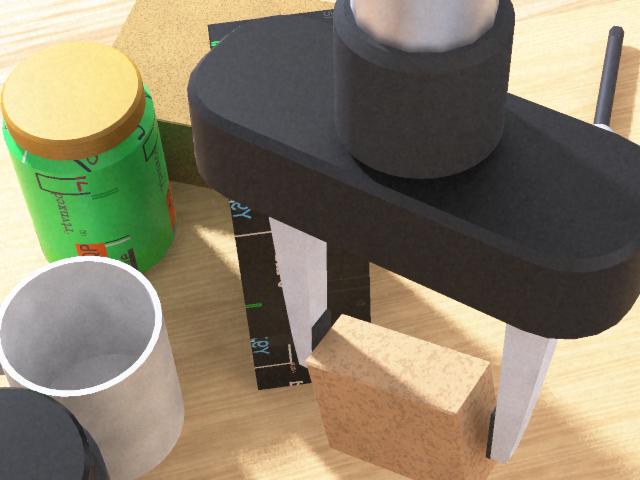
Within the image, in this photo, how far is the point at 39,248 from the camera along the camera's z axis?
0.780 metres

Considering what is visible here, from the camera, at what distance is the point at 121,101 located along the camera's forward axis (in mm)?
682

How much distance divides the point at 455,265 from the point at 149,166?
339 millimetres

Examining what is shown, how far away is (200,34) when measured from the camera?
0.803m

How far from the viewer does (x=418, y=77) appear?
367 mm

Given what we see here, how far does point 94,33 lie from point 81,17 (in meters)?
0.018

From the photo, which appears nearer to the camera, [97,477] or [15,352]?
[97,477]

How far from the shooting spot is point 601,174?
1.309 ft

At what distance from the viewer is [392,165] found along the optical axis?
1.291 feet

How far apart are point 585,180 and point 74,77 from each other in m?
0.363

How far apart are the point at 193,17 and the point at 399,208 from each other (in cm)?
44.3

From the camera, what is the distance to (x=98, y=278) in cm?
67.5

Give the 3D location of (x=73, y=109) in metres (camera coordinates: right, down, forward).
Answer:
(-0.121, -0.064, 0.680)

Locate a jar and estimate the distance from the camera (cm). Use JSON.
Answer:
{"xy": [89, 155], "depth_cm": 67.7}

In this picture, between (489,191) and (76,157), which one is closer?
(489,191)

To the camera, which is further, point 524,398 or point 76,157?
point 76,157

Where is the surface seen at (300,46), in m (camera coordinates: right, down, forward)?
(-0.006, -0.062, 0.440)

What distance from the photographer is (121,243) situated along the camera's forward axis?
73.1 centimetres
